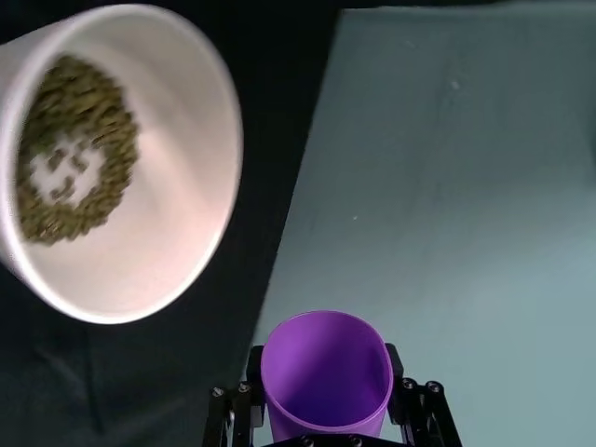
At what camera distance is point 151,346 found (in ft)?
1.06

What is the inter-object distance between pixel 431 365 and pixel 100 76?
2.410 feet

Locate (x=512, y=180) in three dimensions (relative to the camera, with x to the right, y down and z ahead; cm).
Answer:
(42.0, -8.6, 71.0)

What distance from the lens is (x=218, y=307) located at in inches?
16.18

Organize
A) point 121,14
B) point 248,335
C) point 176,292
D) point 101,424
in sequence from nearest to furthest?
point 121,14, point 176,292, point 101,424, point 248,335

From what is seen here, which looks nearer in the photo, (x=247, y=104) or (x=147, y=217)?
(x=147, y=217)

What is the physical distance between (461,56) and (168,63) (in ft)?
2.54

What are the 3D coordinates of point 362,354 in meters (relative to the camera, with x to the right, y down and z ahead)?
(0.028, 0.057, 0.159)

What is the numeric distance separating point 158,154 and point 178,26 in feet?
0.30

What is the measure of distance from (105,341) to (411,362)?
2.013ft

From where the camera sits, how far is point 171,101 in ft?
0.65

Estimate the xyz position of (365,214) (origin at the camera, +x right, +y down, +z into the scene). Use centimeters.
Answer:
(14.7, -2.0, 79.0)

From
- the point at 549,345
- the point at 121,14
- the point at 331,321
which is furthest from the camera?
the point at 549,345

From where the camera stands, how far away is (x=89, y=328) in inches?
10.30

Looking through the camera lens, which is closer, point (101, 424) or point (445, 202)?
point (101, 424)

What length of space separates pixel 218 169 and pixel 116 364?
19.0 cm

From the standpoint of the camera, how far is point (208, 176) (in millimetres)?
220

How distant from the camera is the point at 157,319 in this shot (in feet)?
1.06

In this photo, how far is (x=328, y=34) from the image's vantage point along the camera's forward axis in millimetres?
490

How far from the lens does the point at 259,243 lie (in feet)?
1.51

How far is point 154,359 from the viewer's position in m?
0.33

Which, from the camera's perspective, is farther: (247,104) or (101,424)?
(247,104)

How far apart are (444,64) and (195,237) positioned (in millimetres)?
759
